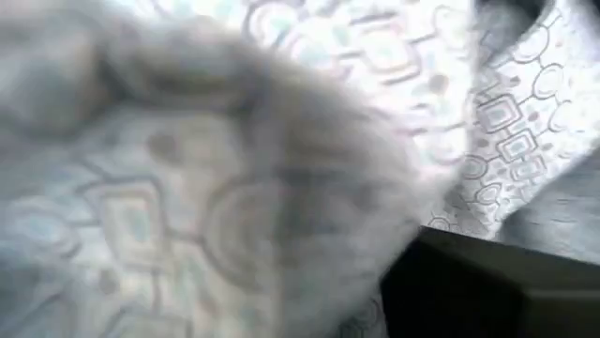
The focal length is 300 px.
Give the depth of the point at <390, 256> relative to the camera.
7.2 cm

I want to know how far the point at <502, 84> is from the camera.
12.0 cm

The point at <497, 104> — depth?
12.1 cm

